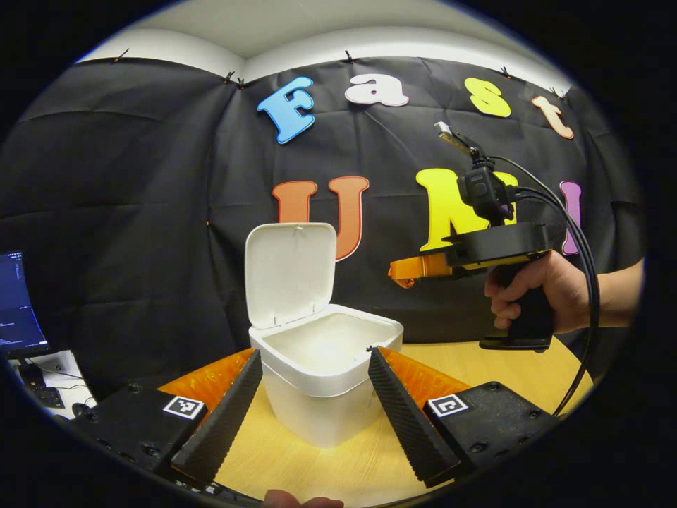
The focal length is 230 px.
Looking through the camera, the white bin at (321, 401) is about 21.8 cm away.
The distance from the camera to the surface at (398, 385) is 9.2 cm.
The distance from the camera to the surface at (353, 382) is 22.5 cm.
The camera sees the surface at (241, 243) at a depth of 71.0 cm.
